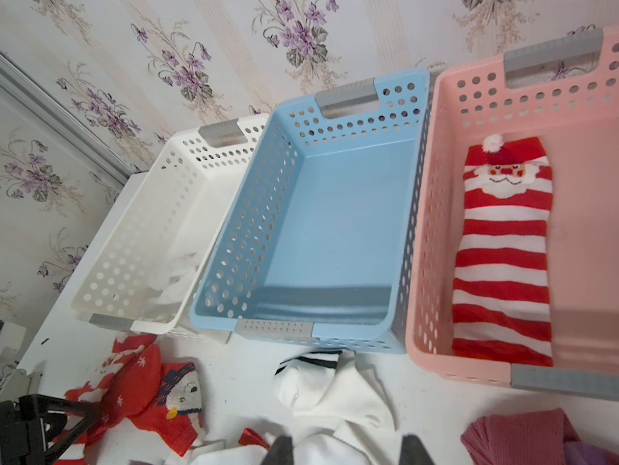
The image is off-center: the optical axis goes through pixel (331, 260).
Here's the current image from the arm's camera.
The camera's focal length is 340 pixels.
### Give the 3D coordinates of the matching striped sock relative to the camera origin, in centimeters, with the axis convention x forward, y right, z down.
(31.1, 14.7, -0.6)

